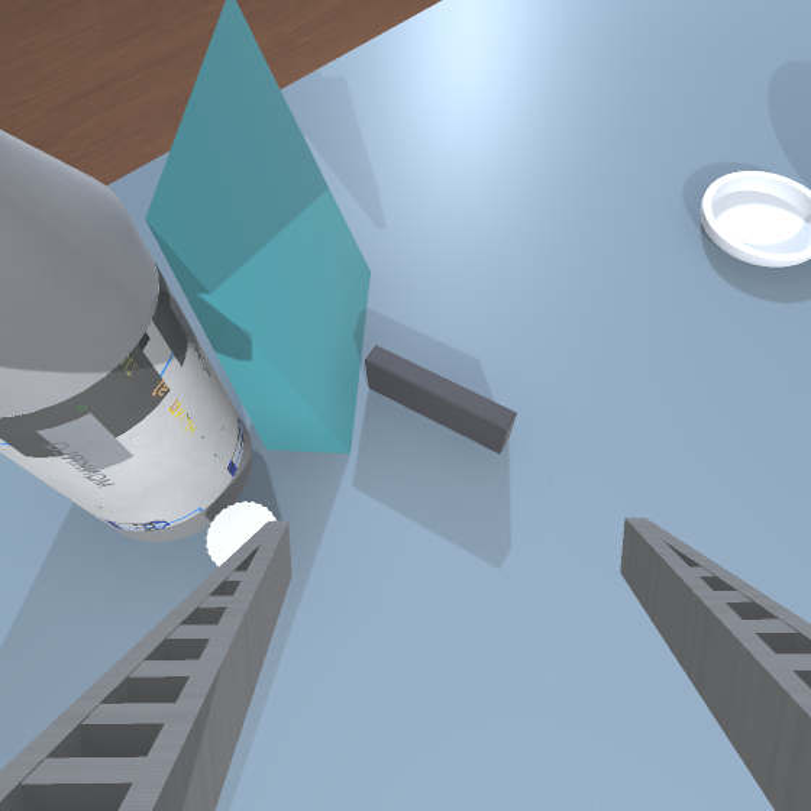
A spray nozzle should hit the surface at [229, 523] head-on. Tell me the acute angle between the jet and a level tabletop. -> Approx. 90°
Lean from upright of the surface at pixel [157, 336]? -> Approx. 0°
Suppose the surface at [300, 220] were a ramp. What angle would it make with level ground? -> Approx. 75°
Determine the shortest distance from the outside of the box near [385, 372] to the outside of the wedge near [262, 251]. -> Approx. 0.5 cm
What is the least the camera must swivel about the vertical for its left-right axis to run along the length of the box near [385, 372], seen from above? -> Approx. 30°
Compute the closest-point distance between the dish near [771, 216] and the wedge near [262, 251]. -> Approx. 17.2 cm
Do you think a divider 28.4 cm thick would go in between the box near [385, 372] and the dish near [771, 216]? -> Nope
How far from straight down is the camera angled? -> Approx. 29°
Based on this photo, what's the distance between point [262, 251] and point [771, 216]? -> Approx. 27.0 cm
